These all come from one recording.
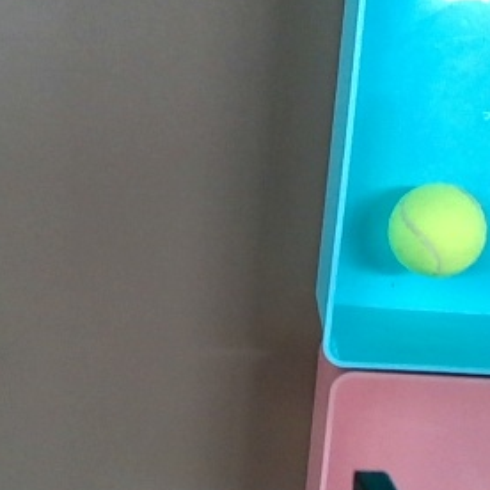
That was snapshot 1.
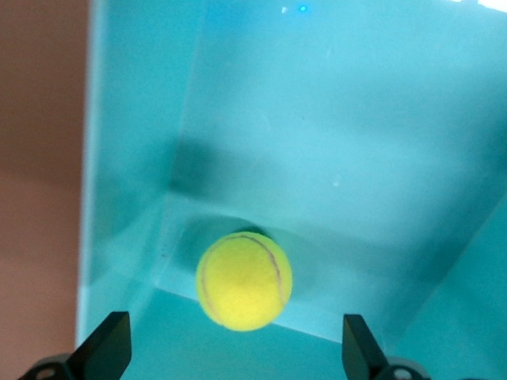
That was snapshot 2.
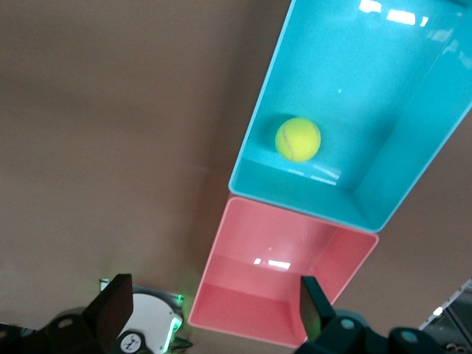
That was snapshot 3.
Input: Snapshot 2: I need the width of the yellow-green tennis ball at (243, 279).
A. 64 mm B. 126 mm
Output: A. 64 mm
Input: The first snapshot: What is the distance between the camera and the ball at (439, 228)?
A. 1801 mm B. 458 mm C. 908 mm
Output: B. 458 mm
